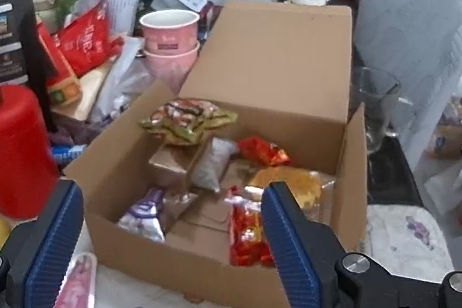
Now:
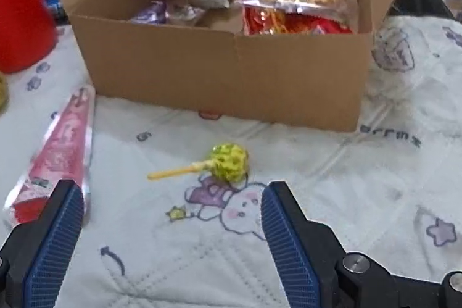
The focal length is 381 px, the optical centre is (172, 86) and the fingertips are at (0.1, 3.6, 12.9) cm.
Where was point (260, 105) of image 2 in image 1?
[235, 301]
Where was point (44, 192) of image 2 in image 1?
out of view
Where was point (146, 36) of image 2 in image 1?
[146, 244]
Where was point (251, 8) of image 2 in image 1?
[238, 207]
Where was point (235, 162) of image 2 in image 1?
out of view
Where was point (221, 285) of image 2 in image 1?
out of view
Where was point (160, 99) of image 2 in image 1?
[152, 278]
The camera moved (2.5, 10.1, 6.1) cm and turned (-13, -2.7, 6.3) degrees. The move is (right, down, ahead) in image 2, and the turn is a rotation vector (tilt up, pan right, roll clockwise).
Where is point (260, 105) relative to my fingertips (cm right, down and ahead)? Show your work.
Match in image 1: (235, 301)
Lens distortion: too large to triangulate
Depth by eye ≈ 27.8 cm
Right of the camera ≈ 6.6 cm
Down from the camera ≈ 1.4 cm
From the fingertips = (right, down, depth) − fingertips = (6.6, 1.4, 27.8) − (0.1, 3.6, 12.9) = (6.5, -2.2, 14.9) cm
Is that point where the fingertips would close? no
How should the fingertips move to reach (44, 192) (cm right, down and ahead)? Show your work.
Match in image 1: out of view, so can't triangulate
Depth by eye ≈ 26.7 cm
Right of the camera ≈ -9.6 cm
Down from the camera ≈ 8.0 cm
From the fingertips = (right, down, depth) − fingertips = (-9.6, 8.0, 26.7) − (0.1, 3.6, 12.9) = (-9.7, 4.4, 13.8) cm
Is that point where the fingertips would close? no
